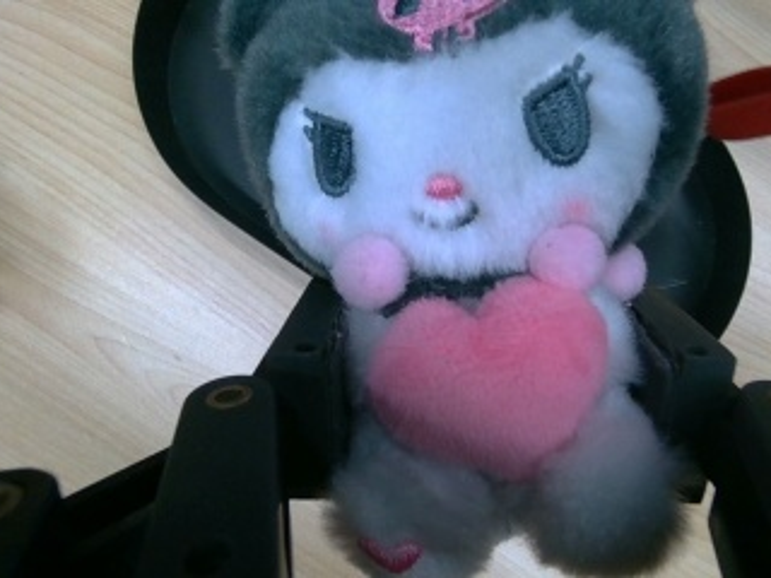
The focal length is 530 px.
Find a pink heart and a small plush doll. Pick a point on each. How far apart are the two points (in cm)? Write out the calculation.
Pink heart: at (485, 376), depth: about 7.2 cm
Small plush doll: at (471, 128), depth: about 7.1 cm
Difference across the image: about 3.4 cm
Depth difference = 7.2 - 7.1 = 0.1 cm
Straight-line distance = sqrt(difference across the image^2 + depth difference^2) = sqrt(3.4^2 + 0.1^2) = 3.4 cm
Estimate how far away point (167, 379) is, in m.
0.264
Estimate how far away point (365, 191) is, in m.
0.076
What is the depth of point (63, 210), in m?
0.261
